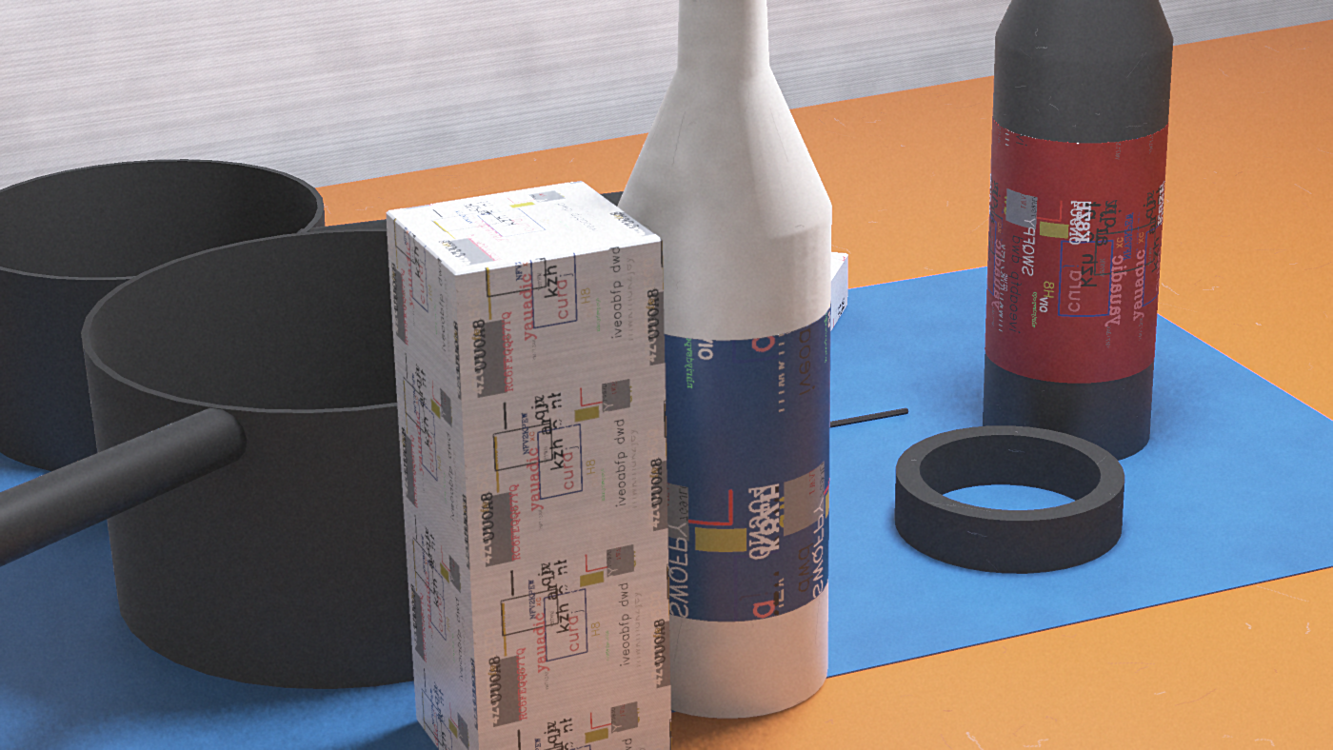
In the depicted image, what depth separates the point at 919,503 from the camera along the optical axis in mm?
1081

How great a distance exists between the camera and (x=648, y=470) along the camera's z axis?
89.0 centimetres

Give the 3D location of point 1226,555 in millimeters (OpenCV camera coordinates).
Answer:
(231, 74, 1081)

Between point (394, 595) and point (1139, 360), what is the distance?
36.9 cm

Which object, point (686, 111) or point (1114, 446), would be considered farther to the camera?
point (1114, 446)

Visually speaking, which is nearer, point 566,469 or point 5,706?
point 566,469

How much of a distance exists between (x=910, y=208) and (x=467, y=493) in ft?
2.23

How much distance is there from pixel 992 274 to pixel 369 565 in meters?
0.34

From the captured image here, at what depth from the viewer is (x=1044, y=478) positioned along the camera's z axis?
3.742 feet

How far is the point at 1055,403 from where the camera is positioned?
115.5 cm

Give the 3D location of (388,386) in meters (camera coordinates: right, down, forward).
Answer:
(-0.122, 0.005, 1.150)

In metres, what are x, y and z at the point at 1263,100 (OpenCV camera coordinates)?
(0.383, -0.176, 1.681)

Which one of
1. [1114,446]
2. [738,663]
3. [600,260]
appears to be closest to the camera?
[600,260]

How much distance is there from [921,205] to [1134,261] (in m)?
0.37

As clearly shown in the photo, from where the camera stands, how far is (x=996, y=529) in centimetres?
106.3

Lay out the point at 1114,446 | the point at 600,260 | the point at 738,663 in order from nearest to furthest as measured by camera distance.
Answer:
the point at 600,260 → the point at 738,663 → the point at 1114,446

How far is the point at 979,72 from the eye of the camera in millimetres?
1825

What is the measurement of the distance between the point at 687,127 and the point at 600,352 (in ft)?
0.29

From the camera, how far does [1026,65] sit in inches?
43.58

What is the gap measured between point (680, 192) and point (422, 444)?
0.406 ft

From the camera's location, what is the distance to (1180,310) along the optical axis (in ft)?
4.40

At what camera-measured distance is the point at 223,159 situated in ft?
5.22

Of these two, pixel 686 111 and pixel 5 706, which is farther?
pixel 5 706
